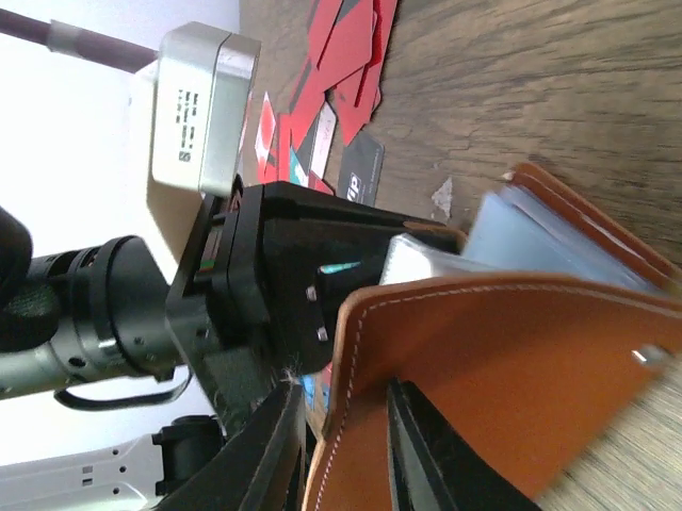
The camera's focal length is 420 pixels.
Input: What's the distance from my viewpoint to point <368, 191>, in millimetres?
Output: 253
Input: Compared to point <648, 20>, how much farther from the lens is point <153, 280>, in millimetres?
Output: 47
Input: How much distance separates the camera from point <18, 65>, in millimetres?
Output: 550
